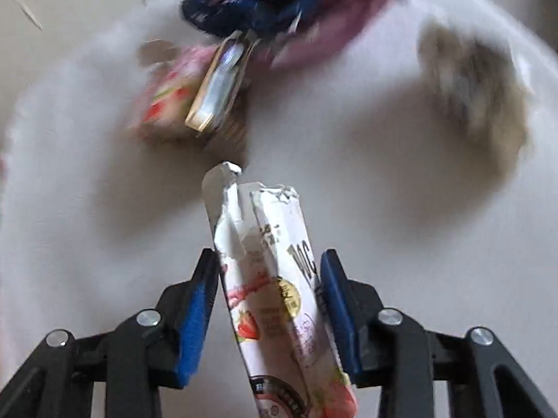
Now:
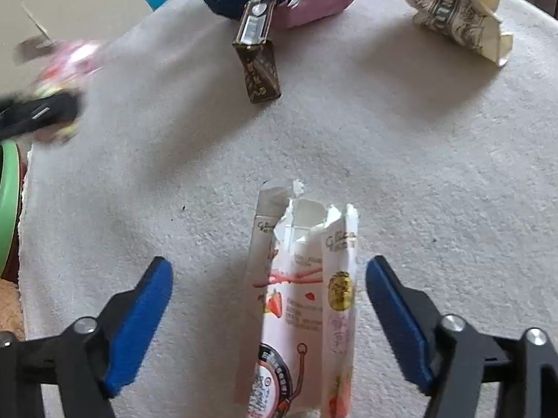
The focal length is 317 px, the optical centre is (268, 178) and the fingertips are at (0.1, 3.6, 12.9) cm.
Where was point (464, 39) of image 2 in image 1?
[475, 134]
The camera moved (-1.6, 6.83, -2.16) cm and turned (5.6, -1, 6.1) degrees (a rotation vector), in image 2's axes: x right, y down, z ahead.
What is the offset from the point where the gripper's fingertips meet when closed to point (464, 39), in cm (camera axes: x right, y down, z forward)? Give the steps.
Match in image 1: (475, 134)
Lens distortion: too large to triangulate
Depth by eye ≈ 16.0 cm
Right of the camera ≈ 12.5 cm
Down from the camera ≈ -8.9 cm
From the fingertips = (right, down, depth) - fingertips = (12.5, -8.9, 16.0) - (0.1, 3.6, 12.9) = (12.4, -12.5, 3.1) cm
Between the fingers? no
